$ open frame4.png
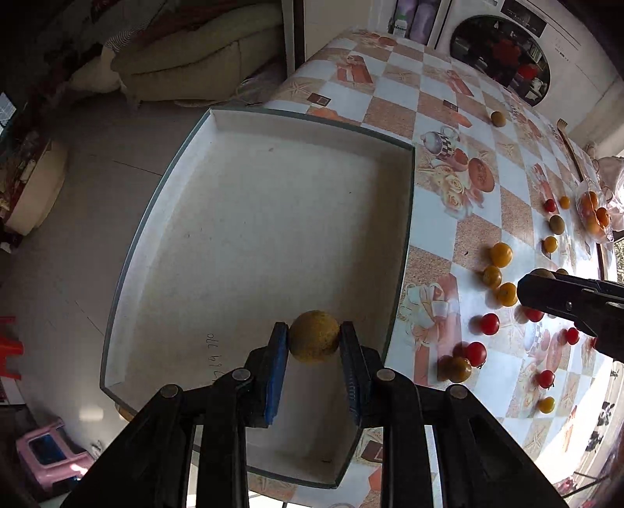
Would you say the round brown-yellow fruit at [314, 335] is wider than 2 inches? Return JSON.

{"estimate": false}

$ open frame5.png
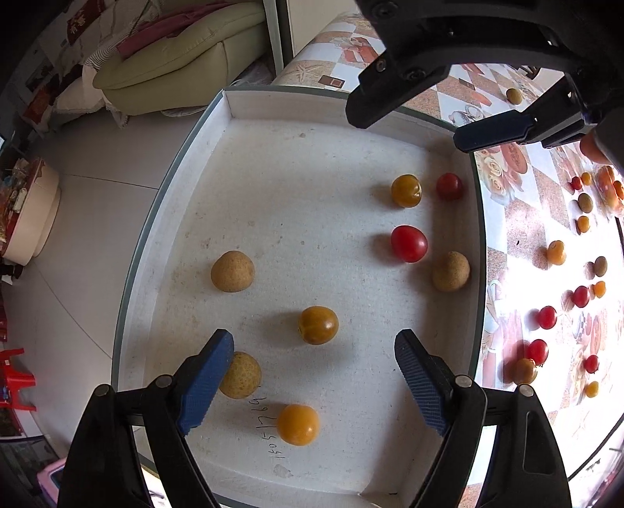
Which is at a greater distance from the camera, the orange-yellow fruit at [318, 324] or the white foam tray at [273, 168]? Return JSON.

{"estimate": "white foam tray"}

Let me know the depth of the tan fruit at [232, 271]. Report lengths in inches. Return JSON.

{"estimate_in": 5}

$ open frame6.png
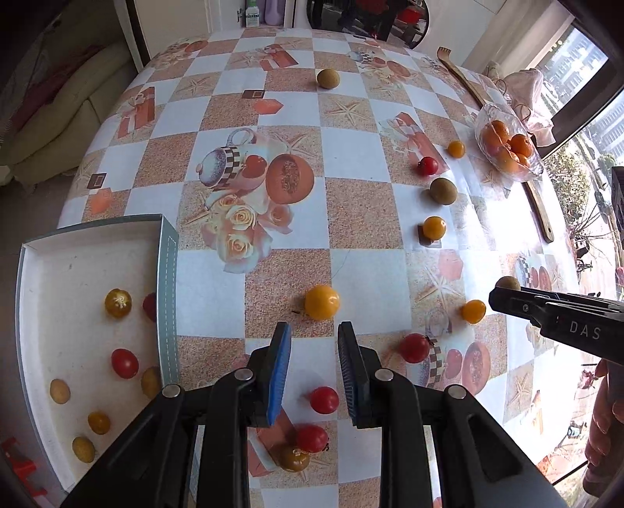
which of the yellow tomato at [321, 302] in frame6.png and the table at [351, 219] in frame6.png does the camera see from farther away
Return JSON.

{"estimate": "table"}

